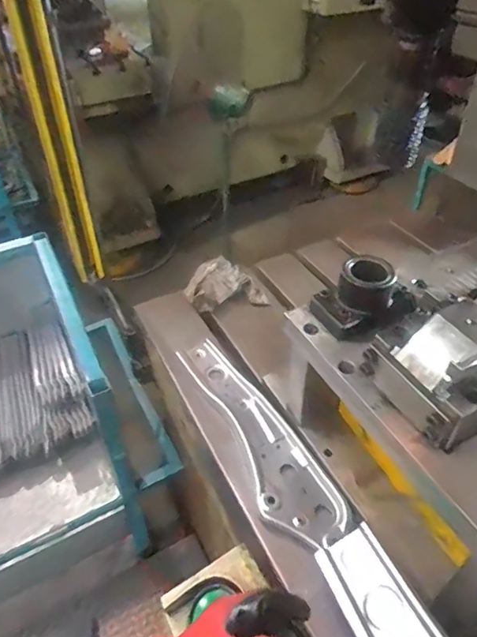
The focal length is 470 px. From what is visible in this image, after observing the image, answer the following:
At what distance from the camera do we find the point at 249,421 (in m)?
0.80

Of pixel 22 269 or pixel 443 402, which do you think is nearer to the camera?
pixel 443 402

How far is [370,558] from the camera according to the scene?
0.58 meters

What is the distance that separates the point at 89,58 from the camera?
2423 mm

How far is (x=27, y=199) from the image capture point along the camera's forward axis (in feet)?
8.37

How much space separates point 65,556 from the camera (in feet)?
3.98

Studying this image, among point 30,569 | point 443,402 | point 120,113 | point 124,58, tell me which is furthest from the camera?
point 120,113

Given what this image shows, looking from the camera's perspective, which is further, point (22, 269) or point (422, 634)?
point (22, 269)

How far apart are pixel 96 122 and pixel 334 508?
95.14 inches

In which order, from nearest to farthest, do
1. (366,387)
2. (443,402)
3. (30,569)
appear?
(443,402) → (366,387) → (30,569)

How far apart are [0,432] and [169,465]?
1.417 feet

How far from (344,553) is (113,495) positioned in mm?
727

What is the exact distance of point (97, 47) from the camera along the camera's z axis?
2.38 meters

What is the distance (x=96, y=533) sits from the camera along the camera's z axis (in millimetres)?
1192

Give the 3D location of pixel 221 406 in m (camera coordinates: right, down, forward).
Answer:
(-0.030, 0.149, 0.820)

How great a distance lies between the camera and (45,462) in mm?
1233

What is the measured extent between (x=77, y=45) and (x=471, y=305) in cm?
249.2

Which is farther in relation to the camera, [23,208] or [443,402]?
[23,208]

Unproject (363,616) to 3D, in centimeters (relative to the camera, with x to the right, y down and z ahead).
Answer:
(13.7, 32.5, 54.2)

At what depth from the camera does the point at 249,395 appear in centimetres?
84.1

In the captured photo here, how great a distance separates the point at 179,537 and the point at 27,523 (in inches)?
18.52

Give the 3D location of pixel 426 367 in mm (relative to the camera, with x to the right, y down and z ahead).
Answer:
(204, 52, 519)

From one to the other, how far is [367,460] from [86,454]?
31.78 inches
